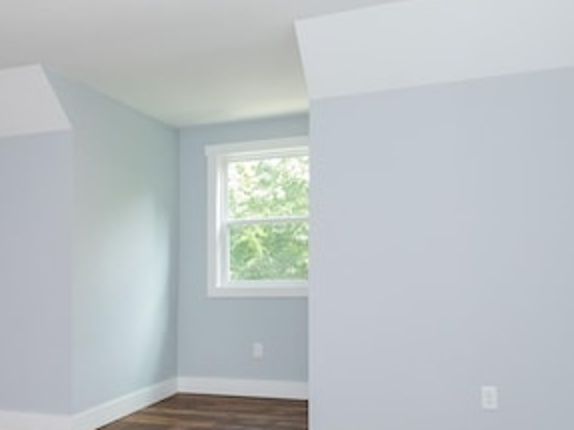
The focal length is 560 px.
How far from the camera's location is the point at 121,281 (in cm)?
418

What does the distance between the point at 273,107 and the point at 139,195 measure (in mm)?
1270

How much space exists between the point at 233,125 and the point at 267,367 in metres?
2.14

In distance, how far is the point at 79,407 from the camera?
140 inches

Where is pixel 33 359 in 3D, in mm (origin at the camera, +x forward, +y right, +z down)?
(3643, -1739, 988)

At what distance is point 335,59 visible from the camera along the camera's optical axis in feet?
10.3

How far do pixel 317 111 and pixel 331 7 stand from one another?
0.57 metres

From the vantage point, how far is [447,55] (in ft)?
9.96

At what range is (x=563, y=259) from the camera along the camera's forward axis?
113 inches

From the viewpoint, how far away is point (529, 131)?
300 cm

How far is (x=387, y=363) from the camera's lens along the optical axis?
3027mm

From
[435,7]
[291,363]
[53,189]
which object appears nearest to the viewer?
[435,7]

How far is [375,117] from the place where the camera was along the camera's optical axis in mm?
3214

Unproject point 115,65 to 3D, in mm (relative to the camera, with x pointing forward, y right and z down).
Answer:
(3585, -1072, -904)

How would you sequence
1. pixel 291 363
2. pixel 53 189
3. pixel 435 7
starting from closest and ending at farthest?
pixel 435 7 → pixel 53 189 → pixel 291 363

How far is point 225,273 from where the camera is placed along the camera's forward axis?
501cm

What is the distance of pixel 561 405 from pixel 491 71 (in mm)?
1734

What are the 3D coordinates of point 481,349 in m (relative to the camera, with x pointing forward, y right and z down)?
(2.92, 1.01, 0.71)

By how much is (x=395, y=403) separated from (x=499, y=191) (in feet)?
4.09

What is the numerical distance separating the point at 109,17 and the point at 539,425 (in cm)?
301

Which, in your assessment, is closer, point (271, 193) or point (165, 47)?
point (165, 47)

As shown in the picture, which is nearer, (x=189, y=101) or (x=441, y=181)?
(x=441, y=181)

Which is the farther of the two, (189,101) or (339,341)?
(189,101)
